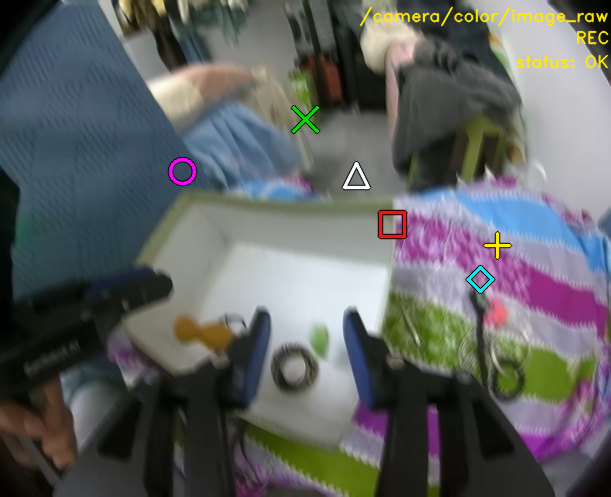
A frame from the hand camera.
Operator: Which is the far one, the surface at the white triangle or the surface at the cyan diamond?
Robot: the surface at the white triangle
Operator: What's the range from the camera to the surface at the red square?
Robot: 172 mm
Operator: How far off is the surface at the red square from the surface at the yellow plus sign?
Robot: 189 mm
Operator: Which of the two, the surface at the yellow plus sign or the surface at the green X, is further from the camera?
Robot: the surface at the green X
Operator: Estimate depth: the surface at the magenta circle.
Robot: 302 mm
